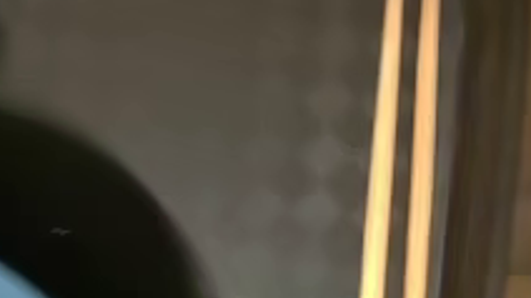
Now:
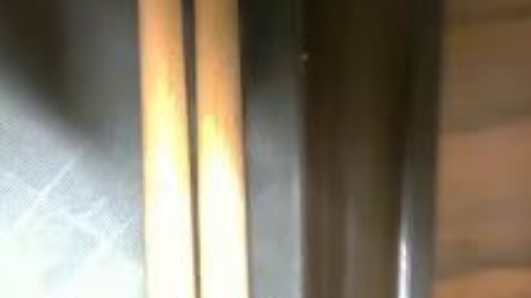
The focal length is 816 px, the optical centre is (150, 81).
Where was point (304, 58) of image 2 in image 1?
[452, 139]
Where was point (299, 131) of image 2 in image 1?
[445, 175]
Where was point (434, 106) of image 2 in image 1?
[513, 175]
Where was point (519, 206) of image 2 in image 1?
out of view
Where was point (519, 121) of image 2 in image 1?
out of view
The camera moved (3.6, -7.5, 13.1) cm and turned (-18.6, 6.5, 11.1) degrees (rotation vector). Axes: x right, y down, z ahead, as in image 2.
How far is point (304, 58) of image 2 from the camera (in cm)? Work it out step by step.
In image 1: (452, 139)
Lens distortion: small
With the camera's turn undone = (452, 139) rotated by (18.6, -6.5, -11.1) degrees = (340, -178)
Disparity in y = -178 - 58 = -236 px
Pixels from centre = -178 - 81 = -259 px
Depth = (focal length * move down - pixels from centre * move ahead) / disparity = (816 * (-7.5) - (-259) * 13.1) / (-236) = (-6120 - (-3392.9)) / (-236) = -2727.1 / (-236) = 11.6 cm
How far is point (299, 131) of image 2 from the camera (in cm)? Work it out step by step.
In image 1: (445, 175)
Lens distortion: small
With the camera's turn undone = (445, 175) rotated by (18.6, -6.5, -11.1) degrees = (337, -140)
Disparity in y = -140 - 131 = -271 px
Pixels from centre = -140 - 81 = -221 px
Depth = (focal length * move down - pixels from centre * move ahead) / disparity = (816 * (-7.5) - (-221) * 13.1) / (-271) = (-6120 - (-2895.1)) / (-271) = -3224.9 / (-271) = 11.9 cm
